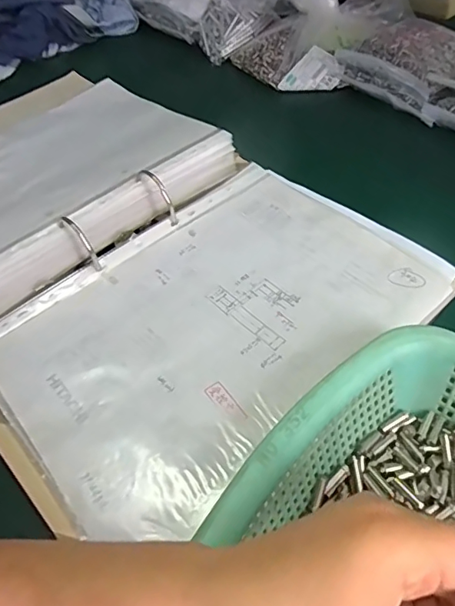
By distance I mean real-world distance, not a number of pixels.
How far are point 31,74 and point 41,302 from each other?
583mm

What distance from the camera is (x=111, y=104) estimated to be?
0.594 m

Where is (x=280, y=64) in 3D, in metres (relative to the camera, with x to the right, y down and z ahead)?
(0.073, -0.329, 0.669)

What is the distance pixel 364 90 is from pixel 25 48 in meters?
0.565

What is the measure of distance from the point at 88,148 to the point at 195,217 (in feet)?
0.545

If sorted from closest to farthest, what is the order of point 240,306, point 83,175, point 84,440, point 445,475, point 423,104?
point 445,475 < point 84,440 < point 240,306 < point 83,175 < point 423,104

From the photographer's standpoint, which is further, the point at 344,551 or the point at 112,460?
the point at 112,460

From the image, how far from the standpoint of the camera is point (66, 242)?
17.68 inches

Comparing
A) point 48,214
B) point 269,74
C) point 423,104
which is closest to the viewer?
point 48,214

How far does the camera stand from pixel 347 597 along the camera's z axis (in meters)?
0.169

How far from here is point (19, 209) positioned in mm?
475

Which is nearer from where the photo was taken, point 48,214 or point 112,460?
point 112,460

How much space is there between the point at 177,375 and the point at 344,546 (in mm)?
203

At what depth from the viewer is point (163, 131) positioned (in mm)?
533

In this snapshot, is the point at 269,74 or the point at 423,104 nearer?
the point at 423,104

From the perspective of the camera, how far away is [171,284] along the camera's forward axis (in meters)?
0.422

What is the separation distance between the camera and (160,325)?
0.395m

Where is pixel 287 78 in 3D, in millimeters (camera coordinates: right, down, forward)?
(81, -303, 657)

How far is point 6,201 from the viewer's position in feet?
1.600

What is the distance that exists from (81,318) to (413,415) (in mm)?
250

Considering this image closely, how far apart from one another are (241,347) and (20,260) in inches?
7.84

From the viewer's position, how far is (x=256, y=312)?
391 mm

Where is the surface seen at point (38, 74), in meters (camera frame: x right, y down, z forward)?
(-0.315, -0.381, 0.837)
